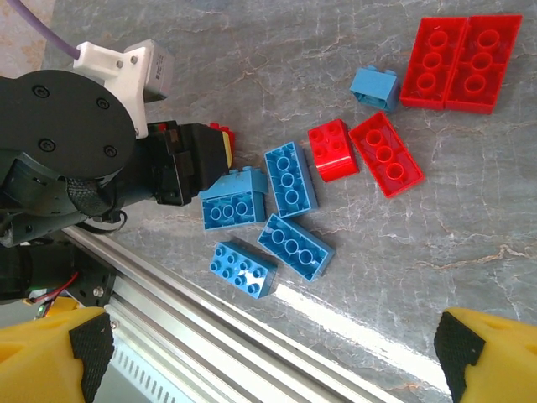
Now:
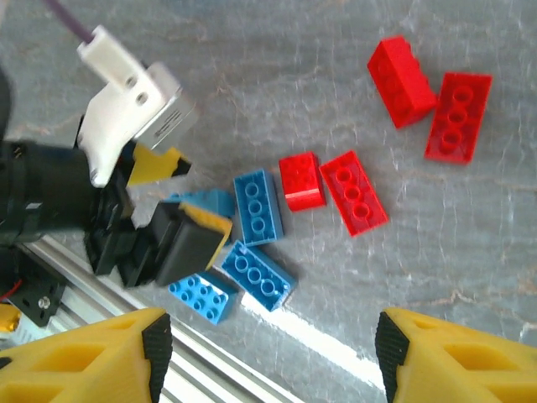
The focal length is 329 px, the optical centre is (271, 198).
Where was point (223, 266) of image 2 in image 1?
[260, 240]
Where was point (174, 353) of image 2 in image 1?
[219, 332]
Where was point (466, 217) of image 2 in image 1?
[510, 168]
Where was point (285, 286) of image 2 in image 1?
[323, 255]
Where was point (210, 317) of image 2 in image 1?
[251, 292]
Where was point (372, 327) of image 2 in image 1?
[416, 291]
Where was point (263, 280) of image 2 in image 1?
[300, 251]
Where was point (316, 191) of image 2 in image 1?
[348, 157]
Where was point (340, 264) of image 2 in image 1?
[377, 229]
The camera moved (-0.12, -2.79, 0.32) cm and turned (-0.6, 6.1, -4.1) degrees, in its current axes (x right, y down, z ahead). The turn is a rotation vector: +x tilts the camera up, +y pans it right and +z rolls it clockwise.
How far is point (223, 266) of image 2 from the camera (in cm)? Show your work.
Same point in image 1: (260, 240)
Lens distortion: small
With the camera's turn undone = (260, 240) rotated by (0.6, -6.1, 4.1) degrees = (222, 235)
Parallax in y = 235 - 266 = -31 px
Pixels from centre = 235 - 198 = 37 px
Depth = (focal length · move down - pixels from centre · move ahead) / parallax = (329 · (-2.79) - 37 · 0.32) / (-31) = (-917.91 - 11.84) / (-31) = -929.75 / (-31) = 30.0 cm
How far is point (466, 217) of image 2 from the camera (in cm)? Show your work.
Same point in image 1: (510, 168)
Lens distortion: small
With the camera's turn undone = (510, 168) rotated by (0.6, -6.1, 4.1) degrees = (462, 181)
Parallax in y = 181 - 217 = -36 px
Pixels from centre = 181 - 198 = -17 px
Depth = (focal length · move down - pixels from centre · move ahead) / parallax = (329 · (-2.79) - (-17) · 0.32) / (-36) = (-917.91 - (-5.44)) / (-36) = -912.47 / (-36) = 25.3 cm
